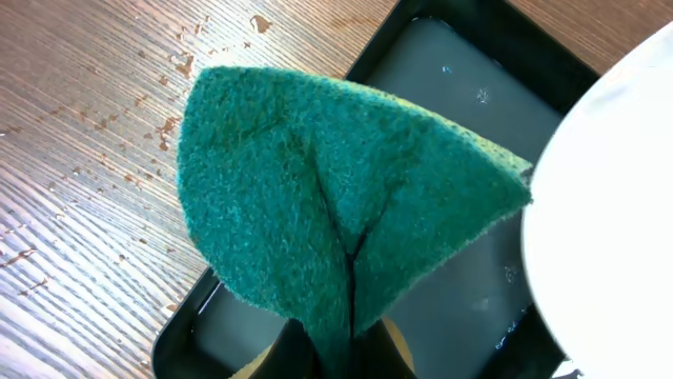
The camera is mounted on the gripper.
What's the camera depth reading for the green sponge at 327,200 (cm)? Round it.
The photo places the green sponge at 327,200 at a depth of 8 cm.

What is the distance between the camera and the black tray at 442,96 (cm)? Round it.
The camera is separated from the black tray at 442,96 by 22 cm.

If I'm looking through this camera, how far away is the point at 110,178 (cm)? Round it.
From the viewpoint of this photo, the point at 110,178 is 21 cm away.

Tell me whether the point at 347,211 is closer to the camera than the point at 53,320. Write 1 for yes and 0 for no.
1

